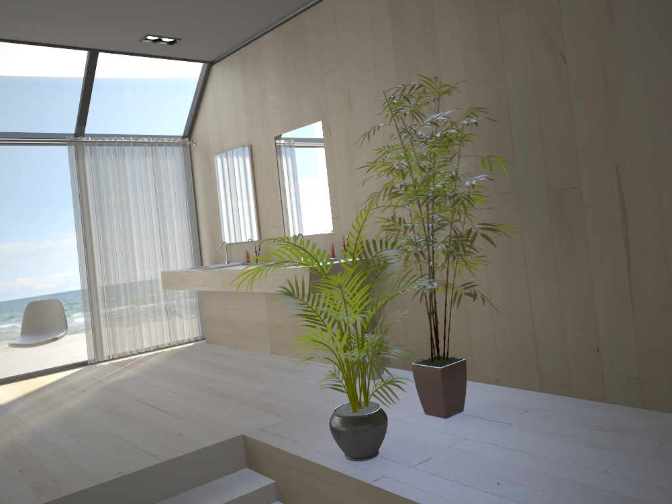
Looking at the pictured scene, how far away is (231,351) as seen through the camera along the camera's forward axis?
216 inches

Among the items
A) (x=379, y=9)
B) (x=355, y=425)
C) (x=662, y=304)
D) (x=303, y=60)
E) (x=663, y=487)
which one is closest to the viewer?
(x=663, y=487)

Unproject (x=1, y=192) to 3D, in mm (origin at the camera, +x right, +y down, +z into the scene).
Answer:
(-7958, -1409, 14079)

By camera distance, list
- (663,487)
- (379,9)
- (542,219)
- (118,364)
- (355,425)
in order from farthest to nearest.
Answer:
(118,364) → (379,9) → (542,219) → (355,425) → (663,487)

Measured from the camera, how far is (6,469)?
9.84 ft

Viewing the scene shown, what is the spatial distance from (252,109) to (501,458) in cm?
375

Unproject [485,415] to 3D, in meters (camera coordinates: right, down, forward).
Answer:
(0.75, 0.82, 3.03)

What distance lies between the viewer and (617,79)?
2779 mm

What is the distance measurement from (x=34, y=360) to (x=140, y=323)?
1038cm

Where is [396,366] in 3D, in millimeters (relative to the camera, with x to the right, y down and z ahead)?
(418, 786, 4168)

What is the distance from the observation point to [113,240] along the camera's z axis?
5.58 meters

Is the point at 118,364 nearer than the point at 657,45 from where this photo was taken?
No

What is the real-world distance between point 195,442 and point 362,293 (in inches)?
49.7

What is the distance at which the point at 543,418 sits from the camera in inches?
114

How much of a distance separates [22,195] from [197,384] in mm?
12148

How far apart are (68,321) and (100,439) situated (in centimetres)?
1264

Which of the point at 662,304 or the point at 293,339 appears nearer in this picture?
the point at 662,304

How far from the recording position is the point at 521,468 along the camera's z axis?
2377 mm

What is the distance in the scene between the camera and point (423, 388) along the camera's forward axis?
10.2 feet

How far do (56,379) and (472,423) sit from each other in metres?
3.68

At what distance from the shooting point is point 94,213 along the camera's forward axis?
18.0 ft

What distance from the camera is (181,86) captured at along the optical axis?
15824mm

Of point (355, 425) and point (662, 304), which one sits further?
point (662, 304)
